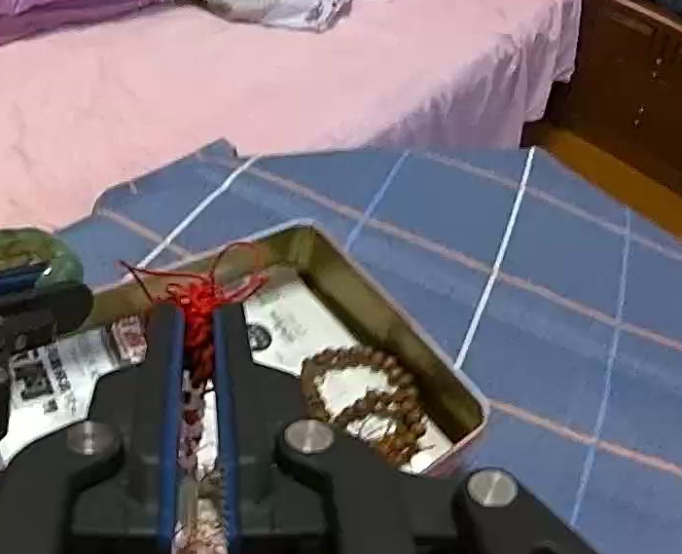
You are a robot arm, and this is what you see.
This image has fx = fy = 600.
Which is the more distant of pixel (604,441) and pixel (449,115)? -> pixel (449,115)
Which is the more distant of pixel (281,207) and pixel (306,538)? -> pixel (281,207)
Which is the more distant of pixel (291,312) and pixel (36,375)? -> pixel (291,312)
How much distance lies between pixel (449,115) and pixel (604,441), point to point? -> ~72.2 centimetres
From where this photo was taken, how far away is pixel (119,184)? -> ~55.4 centimetres
